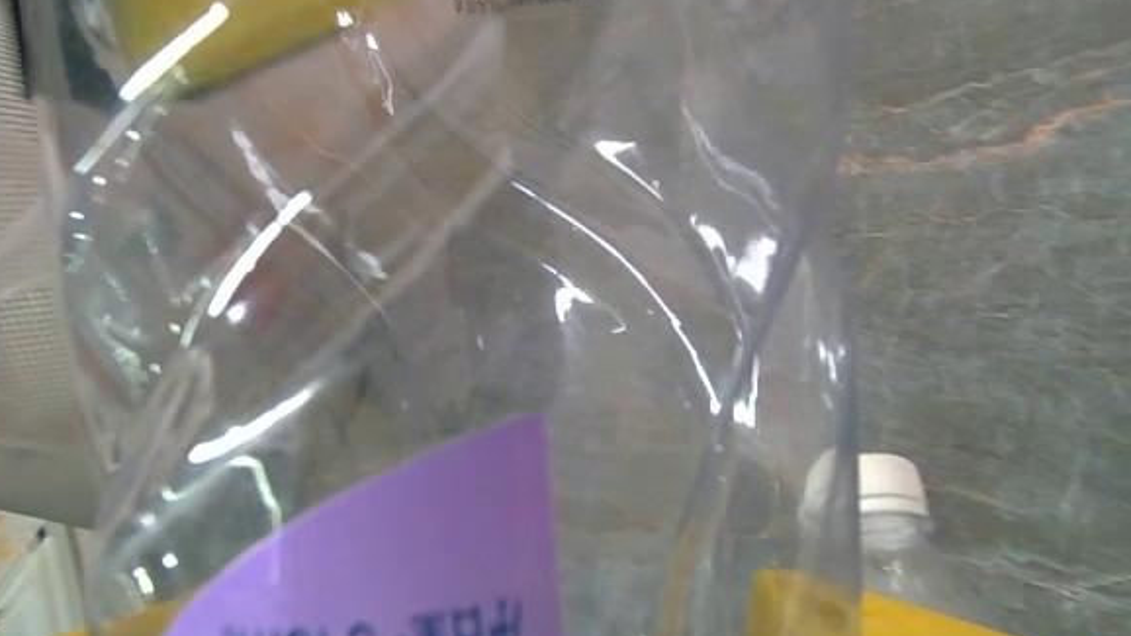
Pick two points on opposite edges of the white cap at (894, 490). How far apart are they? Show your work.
Actual span ≈ 1.6 cm
Edge pixels: (894, 456), (894, 511)
Apparent span = 511 - 456 = 55 px
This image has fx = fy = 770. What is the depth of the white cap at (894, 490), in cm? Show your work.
Distance = focal length × actual span / apparent span = 770 × 1.6 / 55 = 22.4 cm
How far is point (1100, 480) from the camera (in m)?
0.23
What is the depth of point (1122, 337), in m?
0.24
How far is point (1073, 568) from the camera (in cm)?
22.2
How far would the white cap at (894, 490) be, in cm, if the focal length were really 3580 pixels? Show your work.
Distance = focal length × actual span / apparent span = 3580 × 1.6 / 55 = 104.1 cm
